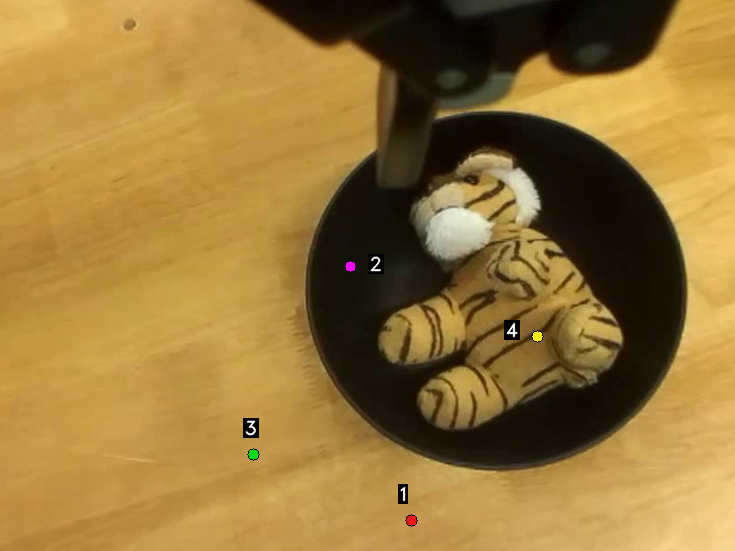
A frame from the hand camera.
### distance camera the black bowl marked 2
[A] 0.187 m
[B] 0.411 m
B

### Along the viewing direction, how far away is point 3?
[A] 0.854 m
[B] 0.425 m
B

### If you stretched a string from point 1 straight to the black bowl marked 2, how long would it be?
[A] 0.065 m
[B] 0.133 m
B

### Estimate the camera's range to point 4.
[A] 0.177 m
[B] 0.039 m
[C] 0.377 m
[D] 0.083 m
C

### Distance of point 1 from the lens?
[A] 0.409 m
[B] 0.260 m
A

